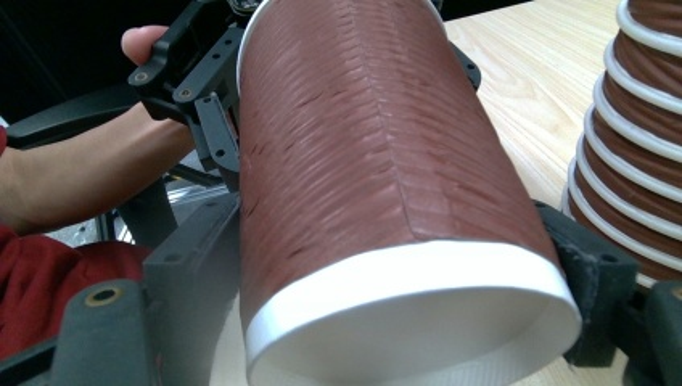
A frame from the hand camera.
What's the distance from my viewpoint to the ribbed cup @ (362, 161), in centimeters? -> 5.6 cm
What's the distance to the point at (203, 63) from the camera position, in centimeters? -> 13.9 cm
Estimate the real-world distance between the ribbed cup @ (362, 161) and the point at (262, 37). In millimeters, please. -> 55 mm
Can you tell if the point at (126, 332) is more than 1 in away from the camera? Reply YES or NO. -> YES
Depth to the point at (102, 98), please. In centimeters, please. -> 38.8 cm
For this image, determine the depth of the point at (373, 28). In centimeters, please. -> 7.6 cm
